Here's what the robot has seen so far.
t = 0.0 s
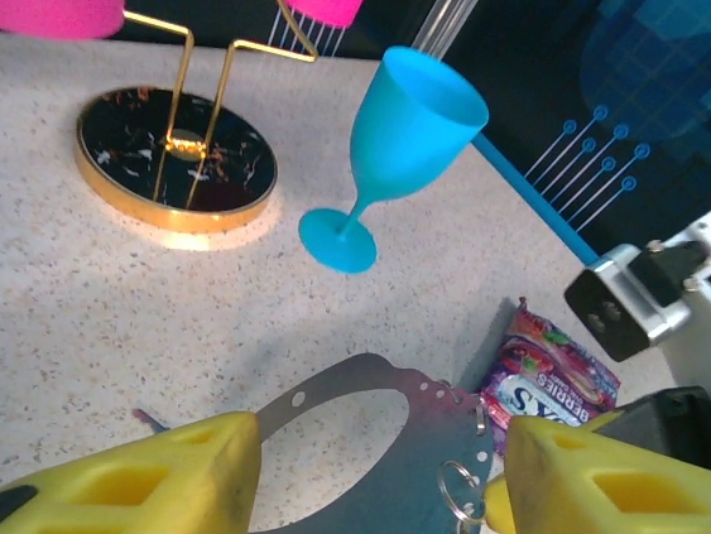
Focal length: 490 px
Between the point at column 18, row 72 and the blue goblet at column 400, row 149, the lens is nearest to the blue goblet at column 400, row 149.
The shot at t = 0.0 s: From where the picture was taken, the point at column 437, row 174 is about 13.9 in away.
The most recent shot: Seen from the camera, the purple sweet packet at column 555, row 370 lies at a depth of 16.1 in.
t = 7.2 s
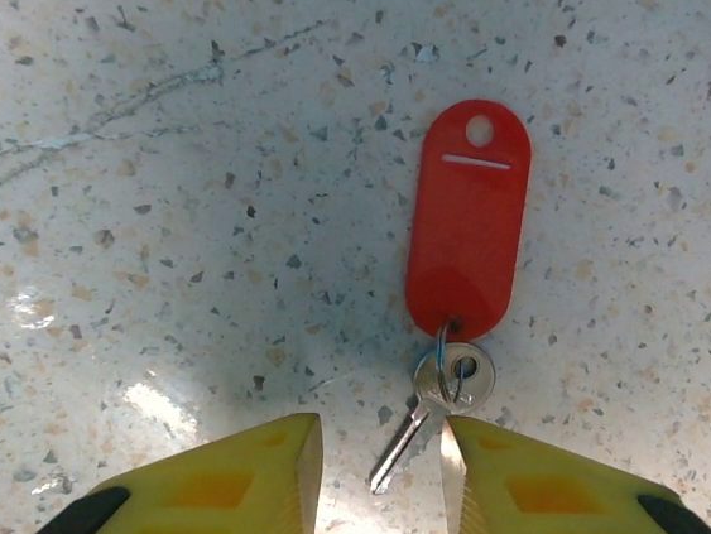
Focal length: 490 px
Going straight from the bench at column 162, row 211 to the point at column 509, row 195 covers 2.7 in.
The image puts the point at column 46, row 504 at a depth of 4.1 in.
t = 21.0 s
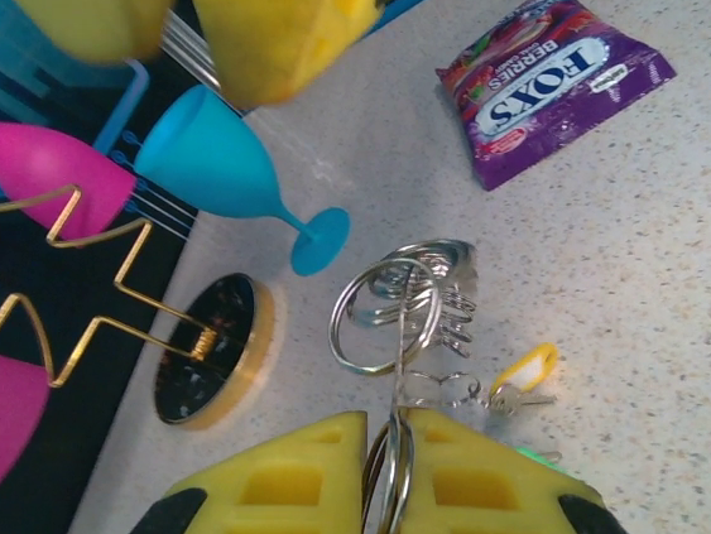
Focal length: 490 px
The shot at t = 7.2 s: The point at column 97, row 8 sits 3.5 in from the camera.
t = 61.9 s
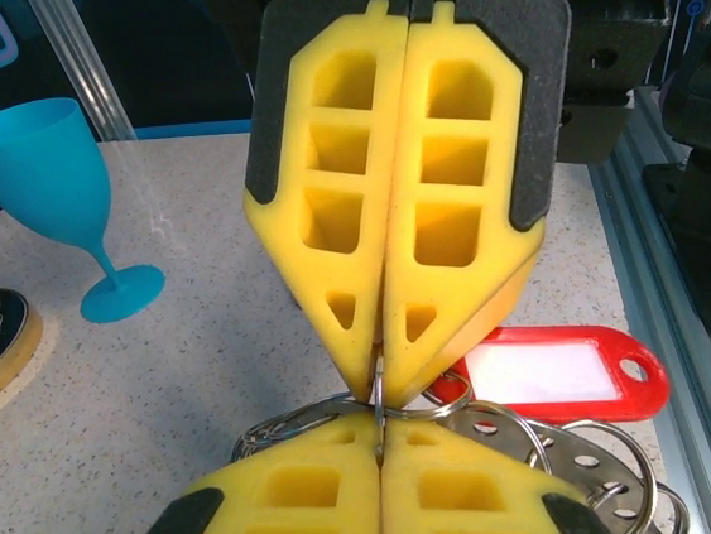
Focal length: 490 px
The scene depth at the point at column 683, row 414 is 10.7 in.
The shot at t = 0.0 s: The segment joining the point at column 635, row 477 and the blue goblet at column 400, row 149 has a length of 10.9 in.
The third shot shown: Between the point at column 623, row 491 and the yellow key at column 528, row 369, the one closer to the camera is the point at column 623, row 491.
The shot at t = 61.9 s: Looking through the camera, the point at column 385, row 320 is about 3.1 in away.
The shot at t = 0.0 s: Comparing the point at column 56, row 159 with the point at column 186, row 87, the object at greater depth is the point at column 186, row 87.
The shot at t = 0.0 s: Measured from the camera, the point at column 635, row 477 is 2.7 in away.
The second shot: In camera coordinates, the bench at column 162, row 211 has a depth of 3.7 in.
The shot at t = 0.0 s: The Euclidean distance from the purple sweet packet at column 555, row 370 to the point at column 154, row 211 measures 13.4 in.
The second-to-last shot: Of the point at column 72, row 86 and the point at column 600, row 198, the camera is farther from the point at column 72, row 86.
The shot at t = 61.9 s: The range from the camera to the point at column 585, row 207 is 16.8 in.
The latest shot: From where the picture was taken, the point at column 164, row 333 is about 15.8 in away.
